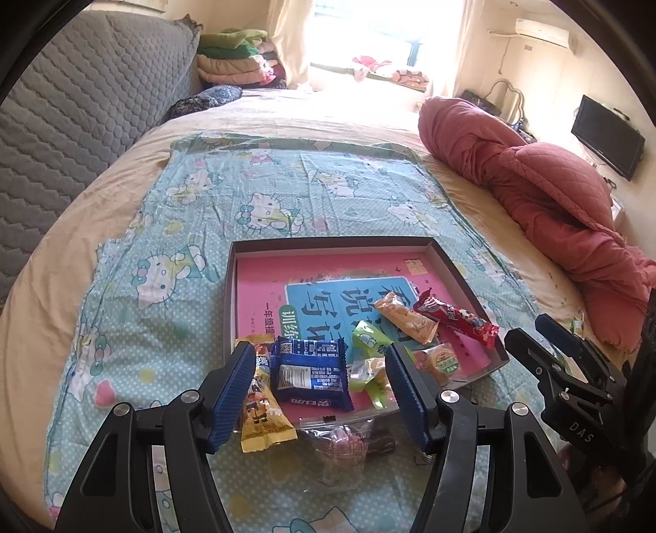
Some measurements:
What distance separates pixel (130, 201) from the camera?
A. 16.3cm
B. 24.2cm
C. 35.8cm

C

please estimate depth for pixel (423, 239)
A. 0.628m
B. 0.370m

B

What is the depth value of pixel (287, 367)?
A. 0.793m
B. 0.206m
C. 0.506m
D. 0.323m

B

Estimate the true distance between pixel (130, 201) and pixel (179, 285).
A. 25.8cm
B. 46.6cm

A

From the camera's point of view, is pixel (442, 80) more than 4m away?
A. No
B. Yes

A

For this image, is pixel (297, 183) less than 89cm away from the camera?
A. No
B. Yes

B

